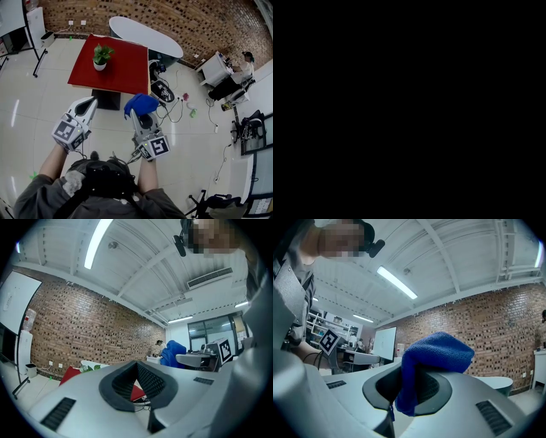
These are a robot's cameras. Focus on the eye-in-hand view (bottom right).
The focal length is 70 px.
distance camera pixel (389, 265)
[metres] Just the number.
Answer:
1.49
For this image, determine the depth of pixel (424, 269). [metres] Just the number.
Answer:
1.57
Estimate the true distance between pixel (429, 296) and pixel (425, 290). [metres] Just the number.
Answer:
0.38
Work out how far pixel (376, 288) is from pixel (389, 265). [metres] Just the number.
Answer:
1.18
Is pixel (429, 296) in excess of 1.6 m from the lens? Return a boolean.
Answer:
true
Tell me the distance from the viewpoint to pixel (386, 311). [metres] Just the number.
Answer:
4.09
